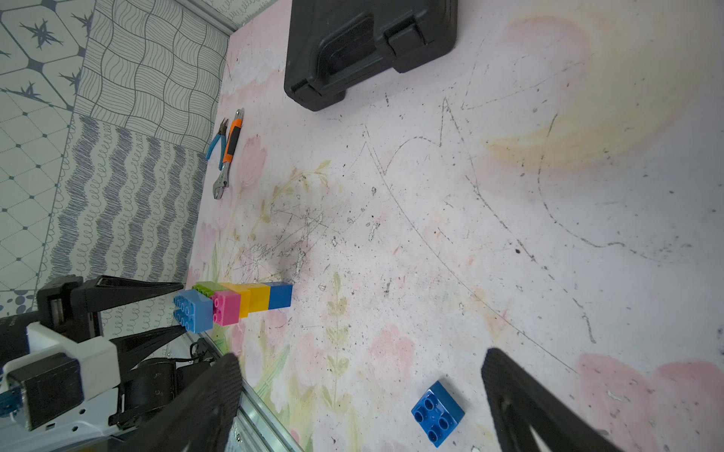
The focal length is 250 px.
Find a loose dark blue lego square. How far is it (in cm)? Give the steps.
Location: (436, 413)
Edge pixels: (421, 427), (454, 400)
Apparent span = √((454 - 421)² + (427 - 400)²) = 43 px
Physical span ≈ 3.7 cm
Depth = focal length × physical span / apparent span = 250 × 3.7 / 43 = 21.5 cm
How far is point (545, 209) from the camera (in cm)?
20.5
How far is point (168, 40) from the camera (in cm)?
63.0
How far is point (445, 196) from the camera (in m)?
0.259
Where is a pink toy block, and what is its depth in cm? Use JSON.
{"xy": [235, 303], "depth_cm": 30.3}
